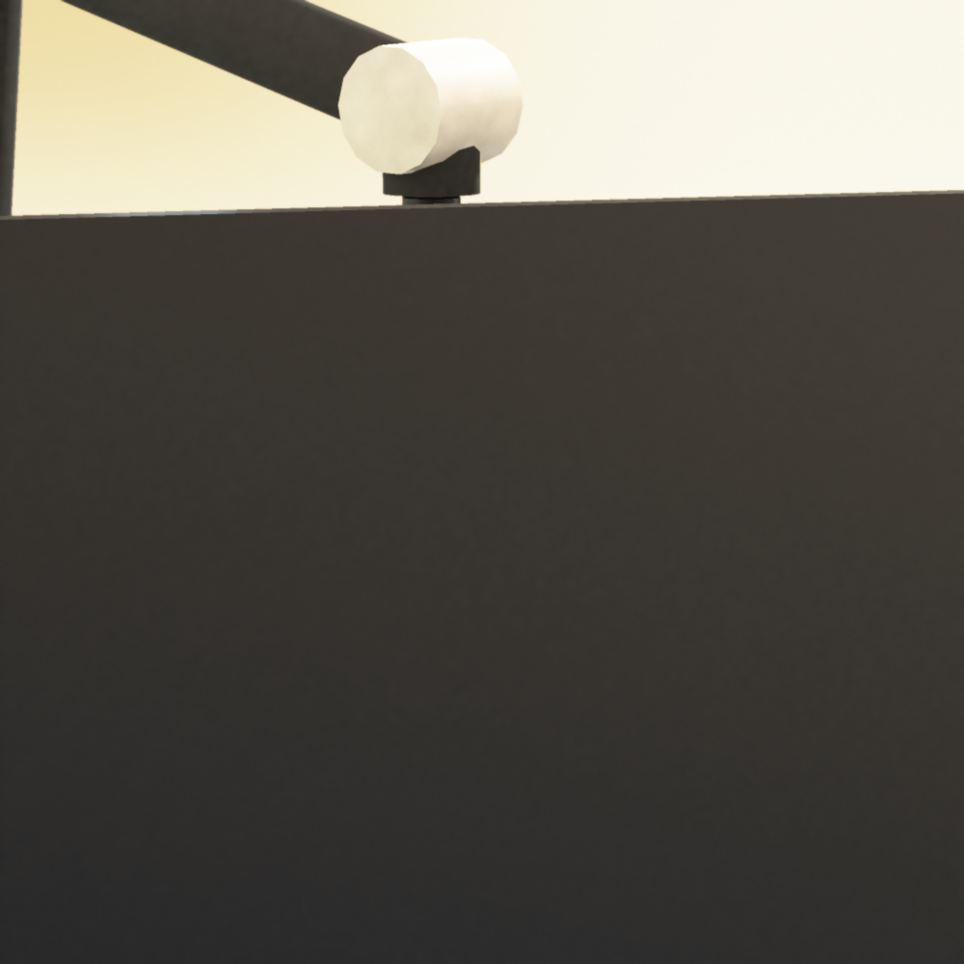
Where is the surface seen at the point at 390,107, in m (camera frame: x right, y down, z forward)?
(-0.071, -0.293, 3.347)

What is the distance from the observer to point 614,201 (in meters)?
3.274

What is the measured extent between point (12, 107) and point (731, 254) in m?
0.699

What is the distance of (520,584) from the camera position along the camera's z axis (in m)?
3.296

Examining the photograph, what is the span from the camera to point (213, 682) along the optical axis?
3.200 m

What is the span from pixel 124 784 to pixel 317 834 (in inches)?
6.54

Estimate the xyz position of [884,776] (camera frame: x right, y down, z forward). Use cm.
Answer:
(32.7, 23.9, 347.3)

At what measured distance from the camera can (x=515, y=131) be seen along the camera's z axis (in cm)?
341.1

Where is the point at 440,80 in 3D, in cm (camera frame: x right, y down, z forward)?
(-3.3, -31.2, 332.6)

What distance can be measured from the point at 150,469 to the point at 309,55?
0.436 metres

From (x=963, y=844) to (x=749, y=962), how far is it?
21.3 cm

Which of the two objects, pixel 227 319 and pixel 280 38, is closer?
pixel 227 319

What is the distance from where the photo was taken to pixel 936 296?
340.9 centimetres

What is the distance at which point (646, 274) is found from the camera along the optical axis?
3292 mm

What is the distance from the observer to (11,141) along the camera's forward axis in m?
3.665

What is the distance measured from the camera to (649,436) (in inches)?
130.71

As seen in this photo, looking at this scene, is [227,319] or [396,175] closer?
[227,319]

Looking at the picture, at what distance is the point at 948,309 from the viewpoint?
3.416 metres

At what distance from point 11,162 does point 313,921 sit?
77.9cm

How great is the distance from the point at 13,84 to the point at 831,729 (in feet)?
2.935
